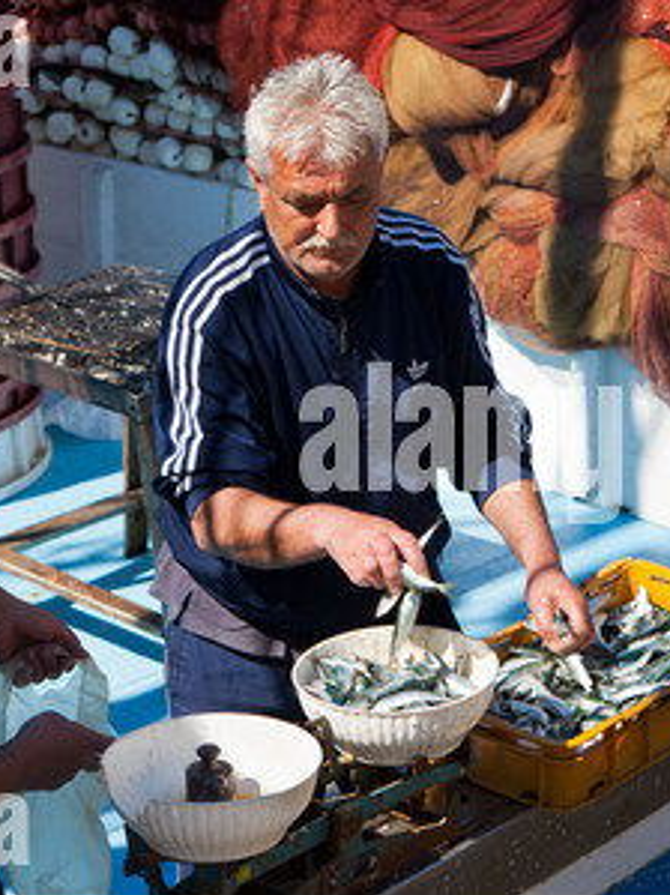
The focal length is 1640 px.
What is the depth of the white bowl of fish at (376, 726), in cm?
274.0
